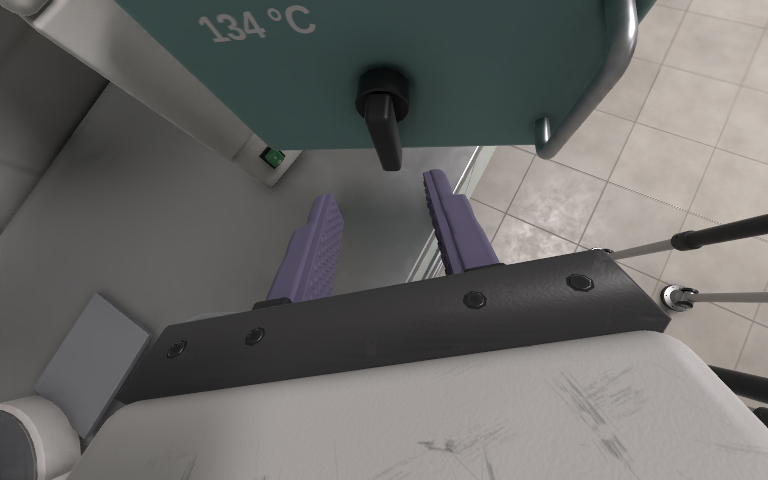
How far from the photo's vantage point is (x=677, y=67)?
1.22 meters

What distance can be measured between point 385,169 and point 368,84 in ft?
0.23

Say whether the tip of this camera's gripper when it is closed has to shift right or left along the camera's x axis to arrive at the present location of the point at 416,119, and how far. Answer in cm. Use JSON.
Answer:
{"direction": "right", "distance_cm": 2.7}

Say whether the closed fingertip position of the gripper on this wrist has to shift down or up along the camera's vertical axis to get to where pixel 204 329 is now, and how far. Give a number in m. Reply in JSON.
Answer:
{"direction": "down", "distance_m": 0.045}

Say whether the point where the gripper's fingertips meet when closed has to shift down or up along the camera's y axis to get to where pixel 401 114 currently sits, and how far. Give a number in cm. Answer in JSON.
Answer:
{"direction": "up", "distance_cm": 6.1}

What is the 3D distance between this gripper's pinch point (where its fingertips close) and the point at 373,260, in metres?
0.19

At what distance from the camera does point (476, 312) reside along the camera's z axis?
0.06 meters

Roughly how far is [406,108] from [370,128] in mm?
29

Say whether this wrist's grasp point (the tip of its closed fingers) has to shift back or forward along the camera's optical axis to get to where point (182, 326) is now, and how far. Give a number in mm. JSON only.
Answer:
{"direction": "back", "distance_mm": 77}

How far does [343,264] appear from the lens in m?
0.34

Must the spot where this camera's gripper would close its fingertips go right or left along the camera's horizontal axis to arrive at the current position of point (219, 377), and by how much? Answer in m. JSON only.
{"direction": "left", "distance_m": 0.033}

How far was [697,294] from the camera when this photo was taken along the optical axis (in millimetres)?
945

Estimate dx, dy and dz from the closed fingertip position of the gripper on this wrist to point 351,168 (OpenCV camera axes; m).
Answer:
(-0.040, -0.070, 0.212)

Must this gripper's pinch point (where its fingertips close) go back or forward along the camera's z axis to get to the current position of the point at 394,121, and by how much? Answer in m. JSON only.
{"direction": "forward", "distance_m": 0.033}

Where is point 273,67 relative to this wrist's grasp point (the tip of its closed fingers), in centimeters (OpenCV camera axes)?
(-6.8, -8.6, 2.6)

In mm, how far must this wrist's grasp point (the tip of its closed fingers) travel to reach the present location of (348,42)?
89

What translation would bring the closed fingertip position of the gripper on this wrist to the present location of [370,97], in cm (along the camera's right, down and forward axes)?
(-0.7, -6.4, 1.8)

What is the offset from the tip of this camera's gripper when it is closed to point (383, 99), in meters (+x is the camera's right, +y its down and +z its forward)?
(0.001, -0.061, 0.016)

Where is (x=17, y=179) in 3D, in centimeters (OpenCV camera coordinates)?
(-56.4, -9.3, 43.3)
